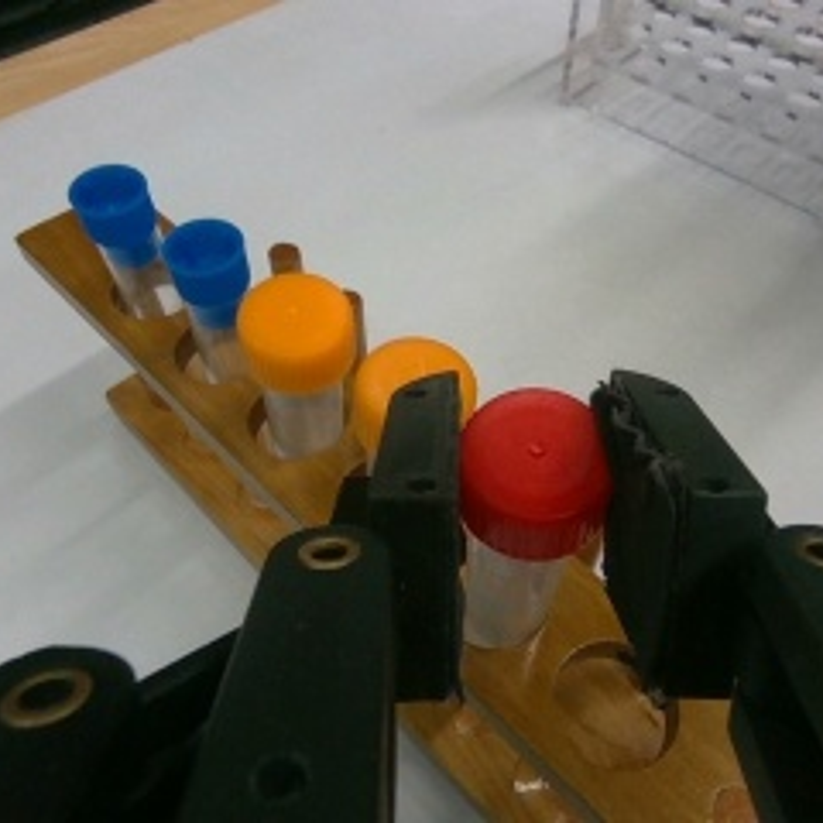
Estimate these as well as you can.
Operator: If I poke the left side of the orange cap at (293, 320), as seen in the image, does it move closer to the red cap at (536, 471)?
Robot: yes
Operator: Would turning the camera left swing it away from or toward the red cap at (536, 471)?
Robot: away from
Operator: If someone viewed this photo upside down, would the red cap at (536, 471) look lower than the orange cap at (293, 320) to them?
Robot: no
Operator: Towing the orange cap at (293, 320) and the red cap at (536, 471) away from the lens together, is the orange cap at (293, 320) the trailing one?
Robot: no
